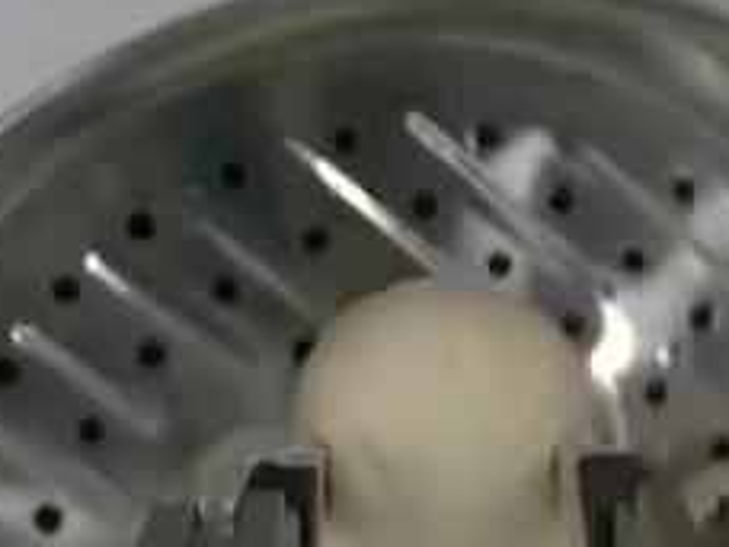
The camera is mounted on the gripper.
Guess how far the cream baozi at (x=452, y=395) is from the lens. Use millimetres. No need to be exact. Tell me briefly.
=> Roughly 234 millimetres.
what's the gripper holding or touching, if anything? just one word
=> bun
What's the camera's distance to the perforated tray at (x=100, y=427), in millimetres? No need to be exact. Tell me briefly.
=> 255 millimetres.
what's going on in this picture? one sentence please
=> a smooth, rounded cream-colored thing that looks like a bun sits between two dark gripper fingers, over a shiny metal surface with round holes and raised ridges.
